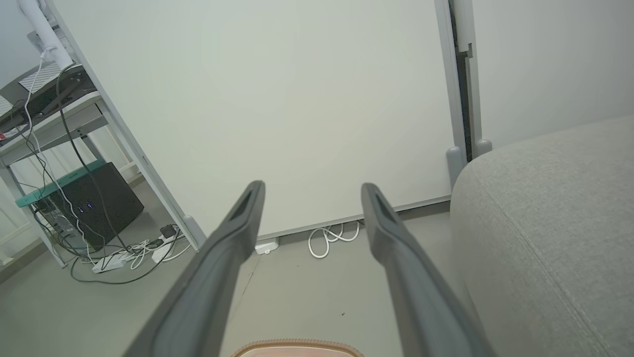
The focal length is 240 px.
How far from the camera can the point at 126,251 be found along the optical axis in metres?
1.370

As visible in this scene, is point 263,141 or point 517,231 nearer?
point 517,231

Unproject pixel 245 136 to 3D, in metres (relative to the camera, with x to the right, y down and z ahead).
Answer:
(-0.211, -0.128, 0.750)

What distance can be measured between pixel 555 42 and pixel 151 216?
7.623 feet

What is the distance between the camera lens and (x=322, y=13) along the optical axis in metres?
0.572

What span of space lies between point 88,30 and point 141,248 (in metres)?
1.081

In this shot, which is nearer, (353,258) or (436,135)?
(436,135)

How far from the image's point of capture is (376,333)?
1.833ft

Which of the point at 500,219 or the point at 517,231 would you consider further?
the point at 500,219

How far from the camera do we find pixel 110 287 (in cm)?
113.7

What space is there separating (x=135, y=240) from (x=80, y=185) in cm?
49.5

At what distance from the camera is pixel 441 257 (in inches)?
26.56

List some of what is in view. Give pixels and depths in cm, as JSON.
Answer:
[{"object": "black computer tower", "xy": [93, 206], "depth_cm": 157.2}]

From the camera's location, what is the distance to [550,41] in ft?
1.753

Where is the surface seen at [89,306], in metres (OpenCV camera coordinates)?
(-1.019, 0.584, 1.053)

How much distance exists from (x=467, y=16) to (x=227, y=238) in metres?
0.713

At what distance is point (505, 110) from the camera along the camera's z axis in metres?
0.623

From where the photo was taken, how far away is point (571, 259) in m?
0.219
